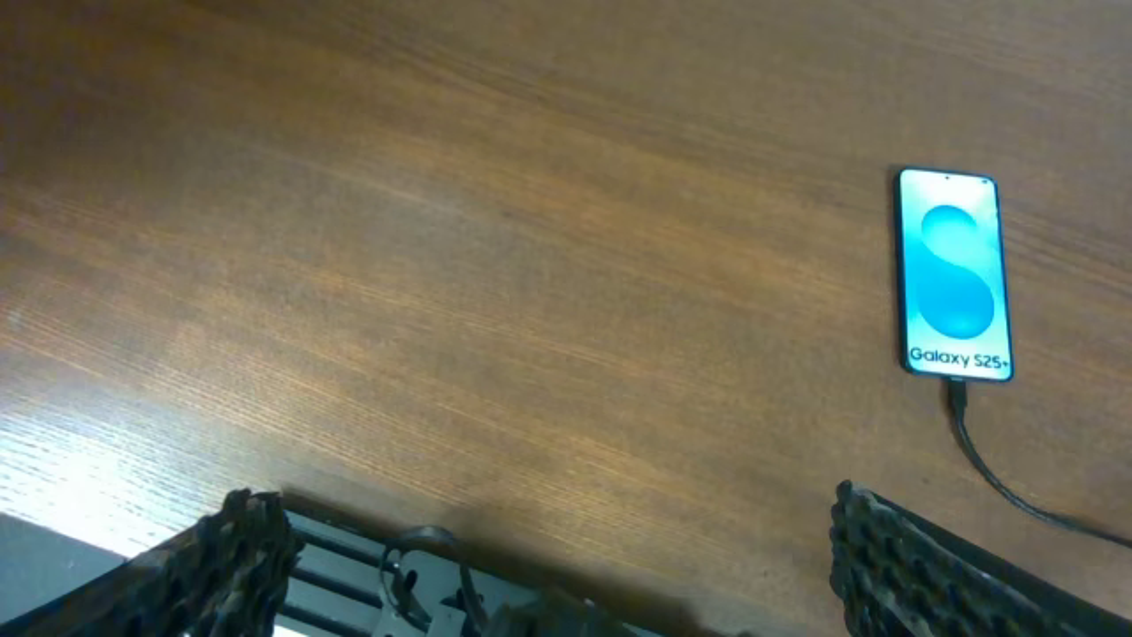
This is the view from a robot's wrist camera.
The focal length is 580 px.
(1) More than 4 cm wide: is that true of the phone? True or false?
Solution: true
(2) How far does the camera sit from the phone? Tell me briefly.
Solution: Measured from the camera, the phone is 39.9 cm away.
